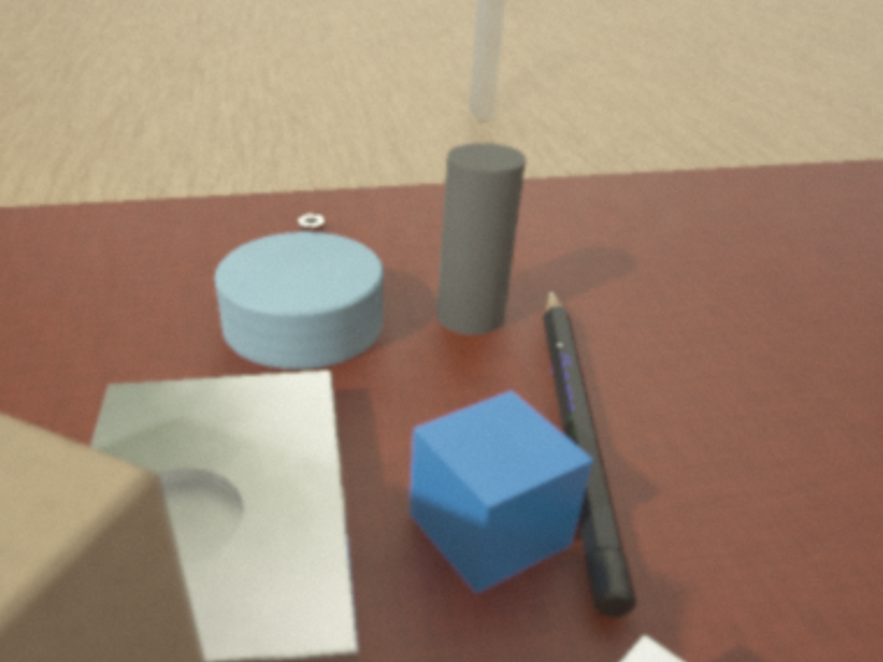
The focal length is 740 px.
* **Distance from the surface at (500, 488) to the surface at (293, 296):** 10.5 cm
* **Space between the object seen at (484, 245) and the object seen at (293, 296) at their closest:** 2.0 cm
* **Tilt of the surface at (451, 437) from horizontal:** 0 deg
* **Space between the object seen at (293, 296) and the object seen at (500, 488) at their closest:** 6.7 cm
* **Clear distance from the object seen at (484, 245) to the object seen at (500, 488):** 6.9 cm
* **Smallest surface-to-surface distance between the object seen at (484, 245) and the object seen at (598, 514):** 1.3 cm
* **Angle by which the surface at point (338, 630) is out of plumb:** 90 deg
